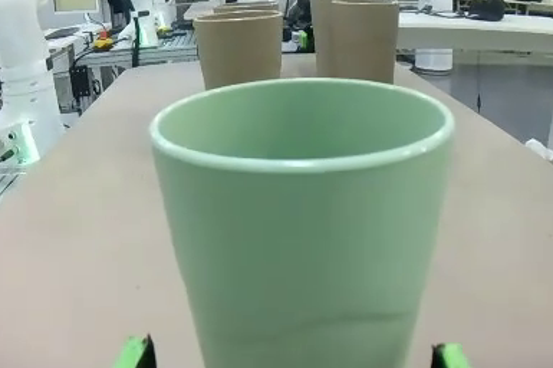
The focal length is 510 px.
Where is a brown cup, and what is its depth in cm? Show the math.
Pixel: (365, 26)
Edge pixels: (333, 41), (397, 41)
Size in pixels = 397 - 333 = 64 px
Physical size: about 8.0 cm
Distance from the camera = focal length * physical size / size in pixels = 510 * 8.0 / 64 = 63.8 cm
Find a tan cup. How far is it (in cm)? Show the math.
Pixel: (237, 40)
Edge pixels: (199, 53), (280, 40)
Size in pixels = sqrt((280 - 199)^2 + (53 - 40)^2) = 82 px
Physical size: about 7.8 cm
Distance from the camera = focal length * physical size / size in pixels = 510 * 7.8 / 82 = 48.5 cm
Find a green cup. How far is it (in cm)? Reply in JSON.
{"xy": [302, 184], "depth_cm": 11.3}
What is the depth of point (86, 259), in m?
0.390
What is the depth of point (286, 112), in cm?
19.0
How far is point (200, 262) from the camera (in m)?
0.138
